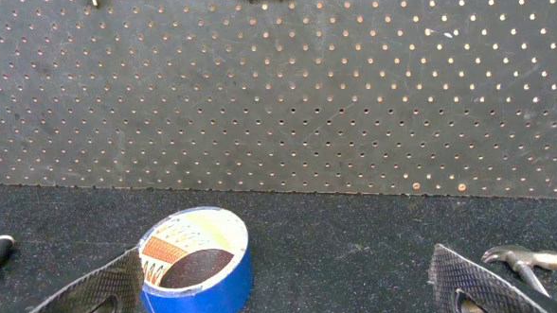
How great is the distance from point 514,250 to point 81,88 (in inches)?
18.18

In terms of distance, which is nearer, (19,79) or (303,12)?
(303,12)

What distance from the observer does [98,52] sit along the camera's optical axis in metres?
0.327

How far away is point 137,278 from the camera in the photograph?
0.313 feet

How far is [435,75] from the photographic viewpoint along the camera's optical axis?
0.295 meters

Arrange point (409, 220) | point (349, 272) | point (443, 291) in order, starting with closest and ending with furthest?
point (443, 291) → point (349, 272) → point (409, 220)

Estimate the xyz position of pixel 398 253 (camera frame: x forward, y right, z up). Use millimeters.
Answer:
(286, 112, -91)

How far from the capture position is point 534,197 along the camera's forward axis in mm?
339

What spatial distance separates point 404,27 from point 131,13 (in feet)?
0.856

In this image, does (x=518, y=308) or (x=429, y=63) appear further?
(x=429, y=63)

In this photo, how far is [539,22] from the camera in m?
0.265

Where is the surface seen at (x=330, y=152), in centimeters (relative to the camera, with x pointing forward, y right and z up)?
(34.5, 5.8, 0.4)

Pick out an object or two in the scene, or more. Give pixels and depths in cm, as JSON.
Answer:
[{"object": "tape roll", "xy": [213, 295], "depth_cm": 22.1}]

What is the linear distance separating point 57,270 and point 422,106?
0.385 m

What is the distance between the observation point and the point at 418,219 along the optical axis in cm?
32.2

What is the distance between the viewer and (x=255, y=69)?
1.031 ft

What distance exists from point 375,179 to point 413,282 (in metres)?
0.124

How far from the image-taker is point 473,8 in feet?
0.873
